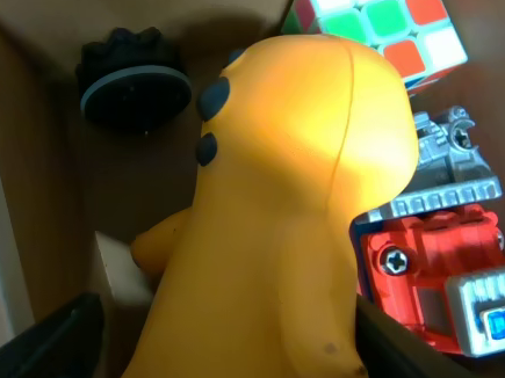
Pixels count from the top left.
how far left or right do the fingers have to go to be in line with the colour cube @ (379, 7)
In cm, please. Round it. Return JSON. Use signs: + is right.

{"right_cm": 7}

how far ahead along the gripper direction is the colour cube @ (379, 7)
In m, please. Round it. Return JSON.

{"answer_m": 0.10}

